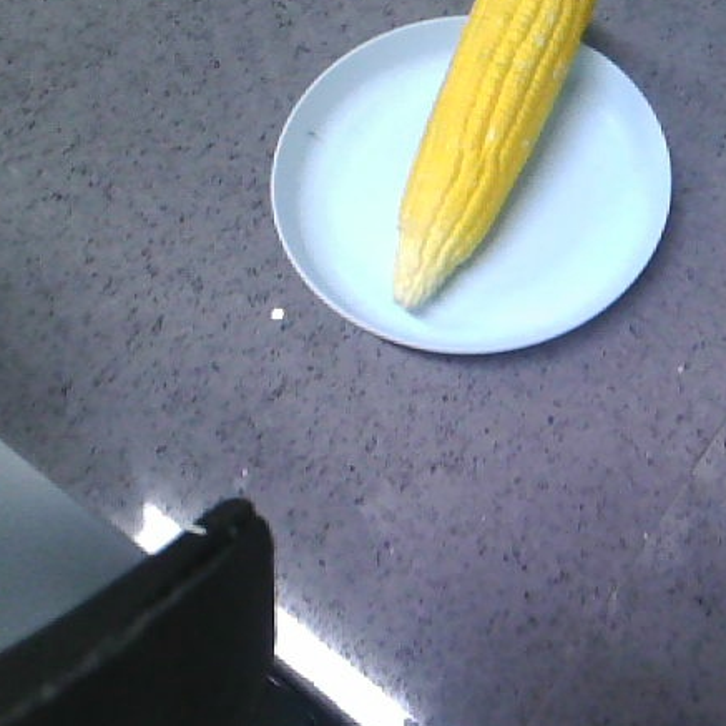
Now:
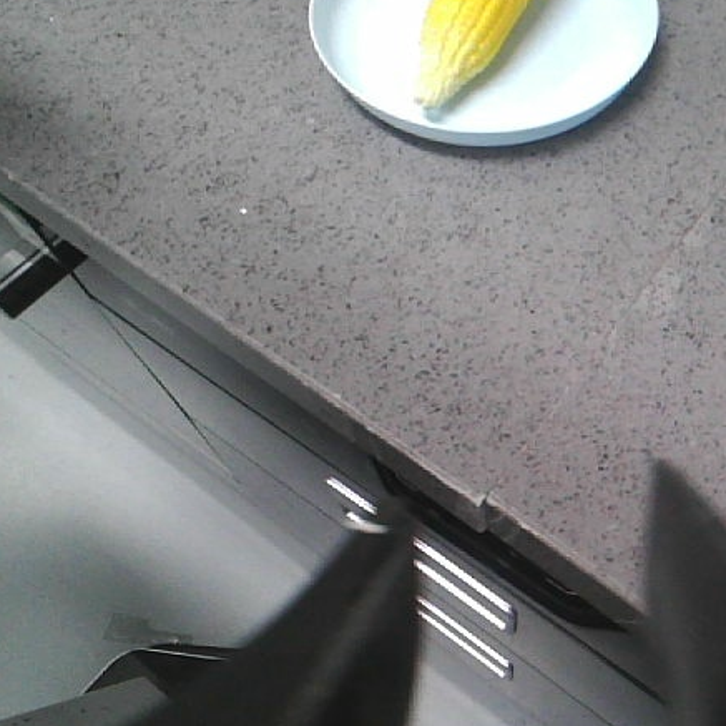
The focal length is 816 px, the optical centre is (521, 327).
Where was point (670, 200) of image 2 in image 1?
[679, 417]
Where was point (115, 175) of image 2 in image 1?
[62, 390]
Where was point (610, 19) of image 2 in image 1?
[616, 170]
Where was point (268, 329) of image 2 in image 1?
hidden
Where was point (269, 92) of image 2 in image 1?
[231, 274]
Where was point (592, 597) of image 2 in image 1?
out of view
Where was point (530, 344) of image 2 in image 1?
[522, 611]
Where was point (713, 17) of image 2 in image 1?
out of view
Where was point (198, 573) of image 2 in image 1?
hidden
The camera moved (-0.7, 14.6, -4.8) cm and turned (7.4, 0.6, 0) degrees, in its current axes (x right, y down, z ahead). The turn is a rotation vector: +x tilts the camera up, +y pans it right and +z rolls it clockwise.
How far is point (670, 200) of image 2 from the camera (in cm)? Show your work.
Same point in image 1: (679, 417)
Lens distortion: small
Without the rotation = (679, 417) rotated by (-7.4, -0.6, 0) degrees = (674, 526)
Parallax in y = 526 - 200 = 326 px
Pixels from centre = 526 - 327 = 199 px
Depth = (focal length * move down - pixels from centre * move ahead) / parallax = (816 * 14.6 - 199 * (-4.8)) / 326 = (11913.6 - (-955.2)) / 326 = 12868.8 / 326 = 39.5 cm
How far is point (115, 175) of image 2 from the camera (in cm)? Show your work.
Same point in image 1: (62, 390)
Lens distortion: small
Without the rotation = (62, 390) rotated by (-7.4, -0.6, 0) degrees = (42, 498)
Parallax in y = 498 - 175 = 323 px
Pixels from centre = 498 - 327 = 171 px
Depth = (focal length * move down - pixels from centre * move ahead) / parallax = (816 * 14.6 - 171 * (-4.8)) / 323 = (11913.6 - (-820.8)) / 323 = 12734.4 / 323 = 39.4 cm
